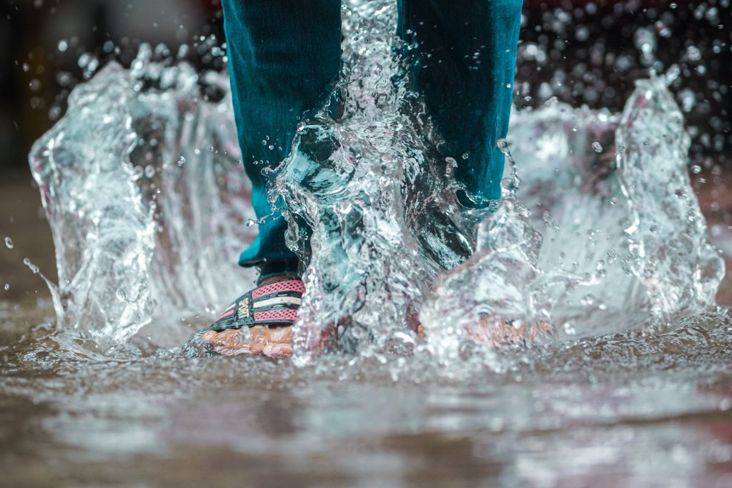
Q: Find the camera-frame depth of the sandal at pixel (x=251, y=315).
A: 137.2 centimeters
